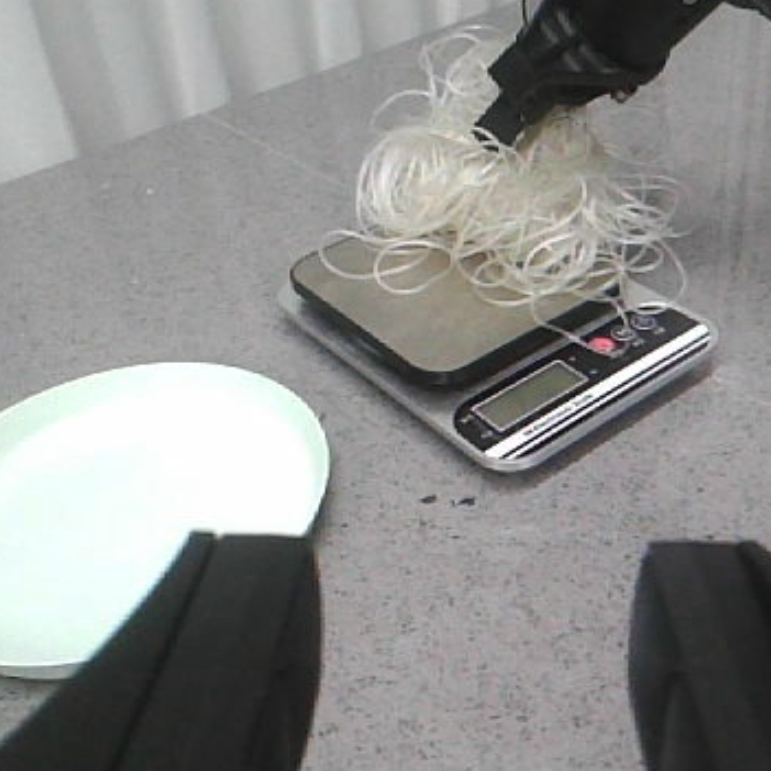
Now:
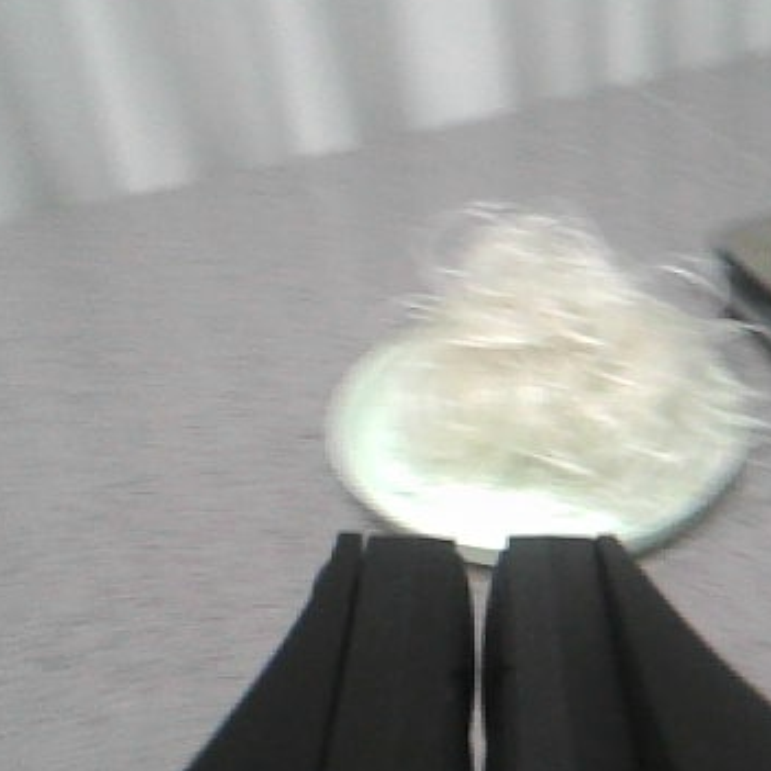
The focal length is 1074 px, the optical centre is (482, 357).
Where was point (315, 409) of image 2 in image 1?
out of view
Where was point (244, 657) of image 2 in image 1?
out of view
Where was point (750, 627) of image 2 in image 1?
[354, 663]
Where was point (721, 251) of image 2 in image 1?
[295, 283]
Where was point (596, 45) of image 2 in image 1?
[159, 79]
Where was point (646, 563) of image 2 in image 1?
hidden
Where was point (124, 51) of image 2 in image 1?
out of view
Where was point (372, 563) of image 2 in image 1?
on the gripper
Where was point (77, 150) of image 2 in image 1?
out of view
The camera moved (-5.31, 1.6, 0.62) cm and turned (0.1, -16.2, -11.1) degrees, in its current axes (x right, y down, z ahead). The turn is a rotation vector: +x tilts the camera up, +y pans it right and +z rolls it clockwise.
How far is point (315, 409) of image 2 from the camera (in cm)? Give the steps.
Same point in image 1: out of view, so can't triangulate
Estimated depth ≈ 54.0 cm
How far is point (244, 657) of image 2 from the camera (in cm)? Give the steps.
Same point in image 1: out of view, so can't triangulate
Estimated depth ≈ 41.0 cm
